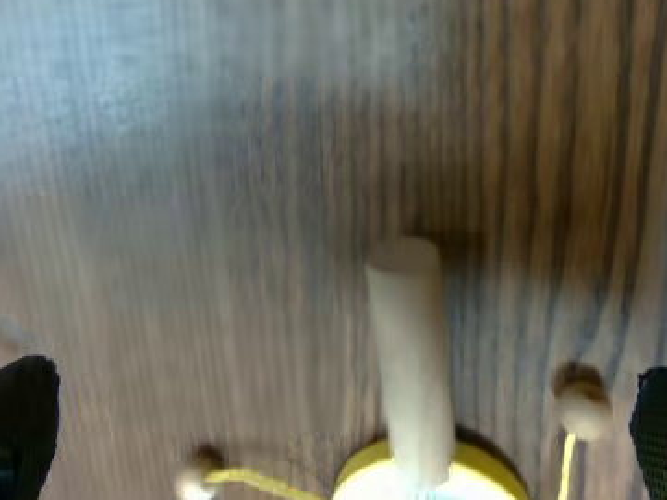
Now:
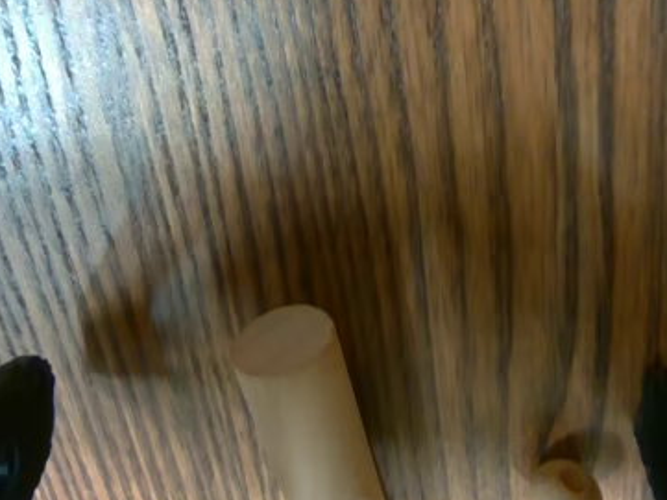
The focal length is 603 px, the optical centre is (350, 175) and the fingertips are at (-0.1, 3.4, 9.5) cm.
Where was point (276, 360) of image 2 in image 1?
[400, 266]
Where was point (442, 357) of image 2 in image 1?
[506, 293]
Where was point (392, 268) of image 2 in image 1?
[481, 221]
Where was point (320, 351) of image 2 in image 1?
[429, 267]
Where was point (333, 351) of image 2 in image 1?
[437, 267]
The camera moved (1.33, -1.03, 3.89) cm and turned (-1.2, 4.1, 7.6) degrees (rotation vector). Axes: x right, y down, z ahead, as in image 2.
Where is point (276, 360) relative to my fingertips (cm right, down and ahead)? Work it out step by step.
Same point in image 1: (400, 266)
Lens distortion: small
Without the rotation = (400, 266) rotated by (1.2, -4.1, -7.6) degrees = (367, 248)
Disparity in y = 248 - 360 = -112 px
Pixels from centre = 248 - 175 = 73 px
Depth = (focal length * move down - pixels from centre * move ahead) / disparity = (603 * (-1.03) - 73 * 3.89) / (-112) = (-621.09 - 283.97) / (-112) = -905.06 / (-112) = 8.1 cm
Right of the camera = (x - centre x) * depth / focal length = (276 - 350) * 8.1 / 603 = -1.0 cm
Down from the camera = (y - centre y) * depth / focal length = (360 - 175) * 8.1 / 603 = 2.5 cm
From the fingertips = (right, down, depth) - fingertips = (-1.0, 2.5, 8.1) - (-0.1, 3.4, 9.5) = (-0.9, -0.9, -1.4) cm
Would closing now pinch that exact spot? maybe
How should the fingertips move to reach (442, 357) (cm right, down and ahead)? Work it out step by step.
Same point in image 1: (506, 293)
Lens distortion: small
Without the rotation = (506, 293) rotated by (1.2, -4.1, -7.6) degrees = (473, 260)
Disparity in y = 260 - 357 = -97 px
Pixels from centre = 260 - 175 = 85 px
Depth = (focal length * move down - pixels from centre * move ahead) / disparity = (603 * (-1.03) - 85 * 3.89) / (-97) = (-621.09 - 330.65) / (-97) = -951.74 / (-97) = 9.8 cm
Right of the camera = (x - centre x) * depth / focal length = (442 - 350) * 9.8 / 603 = 1.5 cm
Down from the camera = (y - centre y) * depth / focal length = (357 - 175) * 9.8 / 603 = 3.0 cm
From the fingertips = (right, down, depth) - fingertips = (1.5, 3.0, 9.8) - (-0.1, 3.4, 9.5) = (1.6, -0.4, 0.3) cm
Would closing now pinch that exact spot? yes
